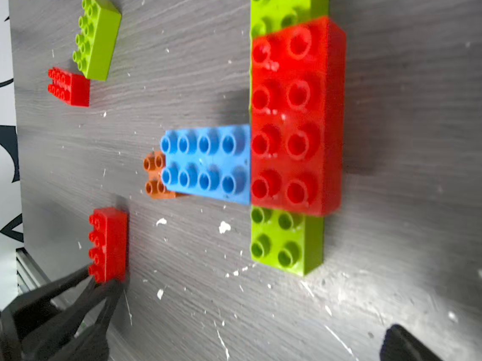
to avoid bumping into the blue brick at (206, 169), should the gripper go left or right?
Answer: Right.
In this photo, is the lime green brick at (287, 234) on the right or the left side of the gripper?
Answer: Right.
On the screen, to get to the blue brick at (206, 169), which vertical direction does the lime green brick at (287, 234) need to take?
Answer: Up.
